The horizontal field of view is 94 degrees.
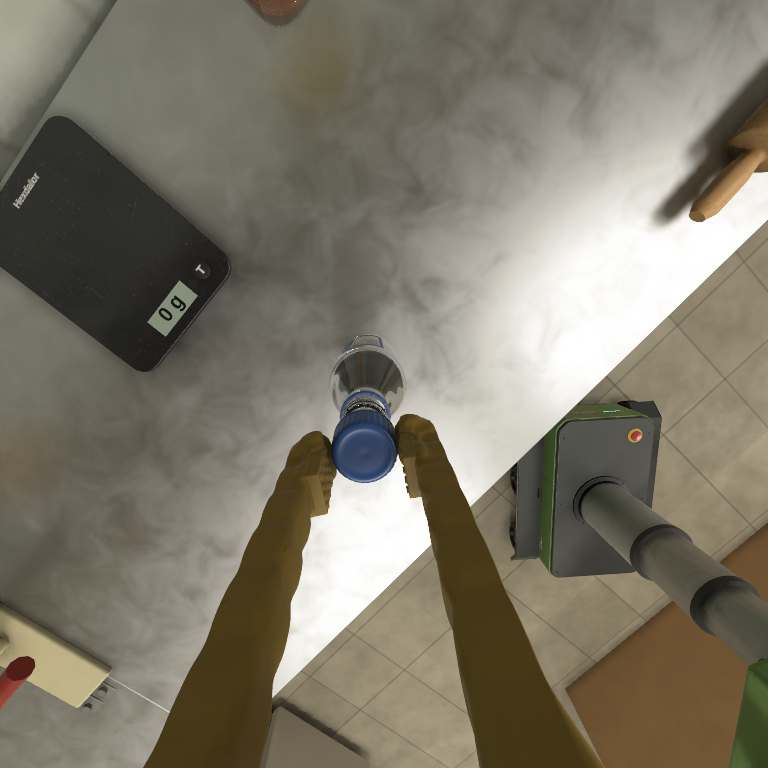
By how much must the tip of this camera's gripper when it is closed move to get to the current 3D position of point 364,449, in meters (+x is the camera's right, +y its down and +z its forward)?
(0.000, -0.002, -0.009)

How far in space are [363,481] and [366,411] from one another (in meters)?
0.03

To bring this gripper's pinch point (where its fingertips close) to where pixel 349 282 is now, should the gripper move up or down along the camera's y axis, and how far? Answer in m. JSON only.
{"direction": "up", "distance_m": 0.148}

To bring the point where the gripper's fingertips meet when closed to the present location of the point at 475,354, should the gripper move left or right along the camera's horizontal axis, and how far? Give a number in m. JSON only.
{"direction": "right", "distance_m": 0.120}

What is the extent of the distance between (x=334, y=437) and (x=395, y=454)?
29mm

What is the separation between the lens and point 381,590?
1.639 feet

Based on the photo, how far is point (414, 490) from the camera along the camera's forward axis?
5.37 inches

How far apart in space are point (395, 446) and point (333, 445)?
28mm

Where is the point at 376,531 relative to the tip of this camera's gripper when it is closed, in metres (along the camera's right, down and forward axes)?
(-0.001, 0.167, 0.309)

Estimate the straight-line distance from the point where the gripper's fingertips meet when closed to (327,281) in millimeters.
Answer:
285

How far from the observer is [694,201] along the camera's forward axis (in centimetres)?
37.8

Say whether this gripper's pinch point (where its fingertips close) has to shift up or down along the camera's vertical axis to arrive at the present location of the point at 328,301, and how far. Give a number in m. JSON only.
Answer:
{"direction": "up", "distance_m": 0.127}

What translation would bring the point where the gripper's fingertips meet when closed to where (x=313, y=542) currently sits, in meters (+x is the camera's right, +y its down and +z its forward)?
(-0.086, 0.182, 0.309)

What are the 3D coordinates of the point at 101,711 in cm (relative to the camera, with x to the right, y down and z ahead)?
(-42.1, 48.9, 53.0)

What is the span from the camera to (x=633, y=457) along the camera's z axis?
3.855 feet

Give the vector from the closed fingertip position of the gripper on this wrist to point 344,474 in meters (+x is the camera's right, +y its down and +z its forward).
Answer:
(-0.009, 0.010, -0.007)

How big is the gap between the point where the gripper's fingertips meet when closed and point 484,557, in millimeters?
97

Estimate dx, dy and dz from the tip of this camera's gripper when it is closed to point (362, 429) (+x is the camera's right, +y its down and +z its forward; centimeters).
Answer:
(-0.1, -1.1, -1.2)

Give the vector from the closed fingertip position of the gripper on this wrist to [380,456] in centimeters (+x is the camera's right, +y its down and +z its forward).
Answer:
(0.7, 0.2, -0.8)

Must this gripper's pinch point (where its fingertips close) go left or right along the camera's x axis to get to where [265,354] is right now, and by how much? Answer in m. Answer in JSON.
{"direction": "left", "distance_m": 0.132}
